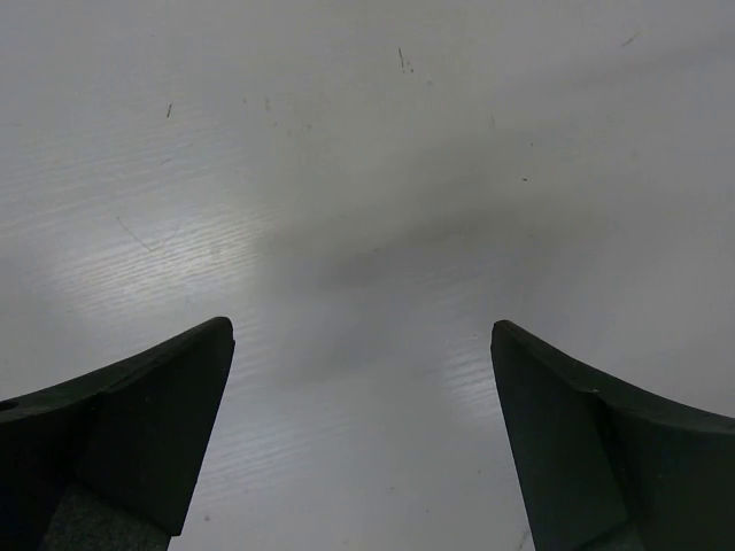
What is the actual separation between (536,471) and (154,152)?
0.688 ft

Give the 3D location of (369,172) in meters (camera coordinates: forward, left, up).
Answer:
(0.228, 0.004, 0.050)

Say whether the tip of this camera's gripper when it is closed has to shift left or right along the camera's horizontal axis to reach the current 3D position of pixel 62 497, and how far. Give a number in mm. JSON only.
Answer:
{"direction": "left", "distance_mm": 45}

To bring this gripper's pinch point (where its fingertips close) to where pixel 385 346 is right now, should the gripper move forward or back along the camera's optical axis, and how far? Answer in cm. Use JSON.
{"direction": "forward", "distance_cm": 8.9}

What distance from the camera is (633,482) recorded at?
67 millimetres

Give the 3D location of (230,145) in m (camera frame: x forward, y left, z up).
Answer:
(0.219, 0.072, 0.062)

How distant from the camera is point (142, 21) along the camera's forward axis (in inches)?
8.20

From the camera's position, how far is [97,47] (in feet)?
0.681

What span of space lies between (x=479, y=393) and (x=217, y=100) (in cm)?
20.2

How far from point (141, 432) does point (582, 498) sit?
0.089 m

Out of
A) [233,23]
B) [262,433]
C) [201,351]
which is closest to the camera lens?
[201,351]

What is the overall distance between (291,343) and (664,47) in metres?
0.253

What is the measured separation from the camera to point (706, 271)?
255 mm

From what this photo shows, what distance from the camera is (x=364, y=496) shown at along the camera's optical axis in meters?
0.246

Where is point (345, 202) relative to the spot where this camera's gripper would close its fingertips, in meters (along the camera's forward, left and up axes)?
(0.079, 0.011, 0.054)

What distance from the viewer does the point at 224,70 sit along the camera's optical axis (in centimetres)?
21.5

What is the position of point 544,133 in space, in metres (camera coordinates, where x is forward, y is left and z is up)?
(0.236, -0.088, 0.073)

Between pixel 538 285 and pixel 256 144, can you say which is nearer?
pixel 256 144

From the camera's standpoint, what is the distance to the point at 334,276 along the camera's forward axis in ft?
0.759

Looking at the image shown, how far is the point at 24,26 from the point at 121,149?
0.216 ft

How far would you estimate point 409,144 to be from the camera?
22.9 cm

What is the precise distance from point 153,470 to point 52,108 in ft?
0.630

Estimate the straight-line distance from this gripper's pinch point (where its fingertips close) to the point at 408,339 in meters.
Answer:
0.094

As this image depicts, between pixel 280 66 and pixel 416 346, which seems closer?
pixel 280 66

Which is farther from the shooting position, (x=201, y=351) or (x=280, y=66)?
(x=280, y=66)

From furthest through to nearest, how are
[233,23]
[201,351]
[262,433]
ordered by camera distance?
1. [262,433]
2. [233,23]
3. [201,351]

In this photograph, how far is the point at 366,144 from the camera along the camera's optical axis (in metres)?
0.226
